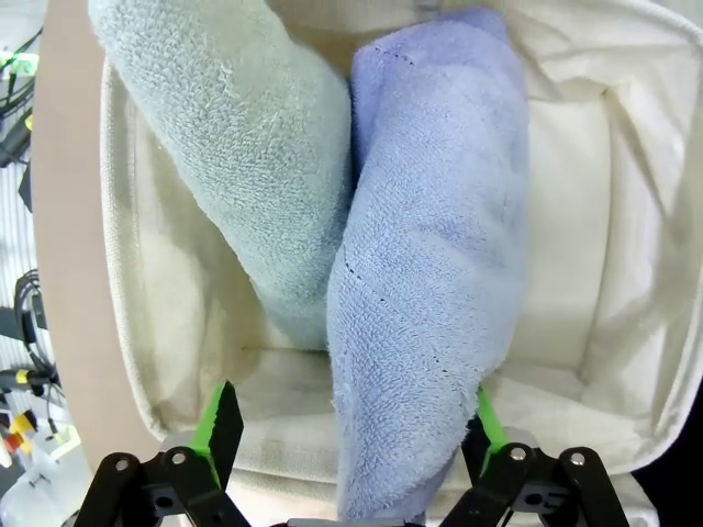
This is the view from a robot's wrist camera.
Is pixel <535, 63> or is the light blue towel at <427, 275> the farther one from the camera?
Pixel <535, 63>.

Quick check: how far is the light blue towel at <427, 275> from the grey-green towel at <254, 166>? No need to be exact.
Around 7 cm.

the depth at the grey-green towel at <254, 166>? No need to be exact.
Around 13 cm.

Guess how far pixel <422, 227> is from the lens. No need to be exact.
Around 12 cm.

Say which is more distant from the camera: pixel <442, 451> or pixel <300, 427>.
Pixel <300, 427>.

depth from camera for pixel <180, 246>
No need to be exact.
Around 19 cm.

